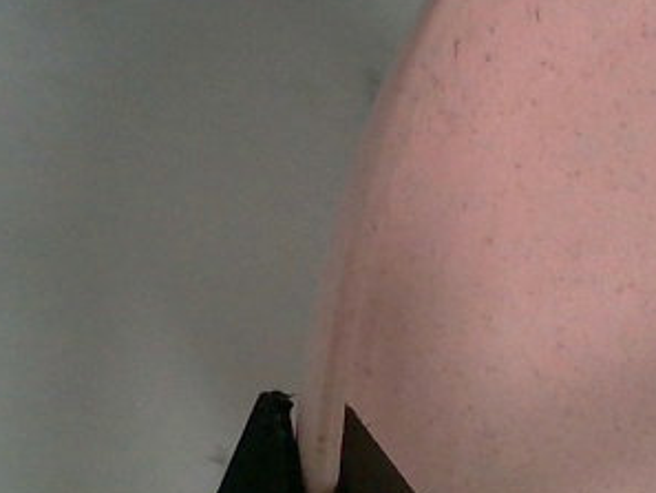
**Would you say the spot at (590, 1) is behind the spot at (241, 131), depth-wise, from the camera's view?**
No.

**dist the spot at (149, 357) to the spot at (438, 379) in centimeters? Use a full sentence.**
The direct distance between the spot at (149, 357) and the spot at (438, 379) works out to 13.2 cm.

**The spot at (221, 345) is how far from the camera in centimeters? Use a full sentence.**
The spot at (221, 345) lies at roughly 25.0 cm from the camera.

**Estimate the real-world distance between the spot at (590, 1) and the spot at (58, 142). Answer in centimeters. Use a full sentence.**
A string stretched from the spot at (590, 1) to the spot at (58, 142) would measure 15.8 cm.

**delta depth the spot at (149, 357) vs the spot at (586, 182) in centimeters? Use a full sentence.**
With the spot at (586, 182) set to zero depth, the spot at (149, 357) sits at 9.6 cm.

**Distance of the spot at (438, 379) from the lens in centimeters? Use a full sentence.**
The distance from the camera to the spot at (438, 379) is 12.9 cm.

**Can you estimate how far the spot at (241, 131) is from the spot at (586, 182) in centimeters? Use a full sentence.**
distance from the spot at (586, 182) to the spot at (241, 131) is roughly 14.0 cm

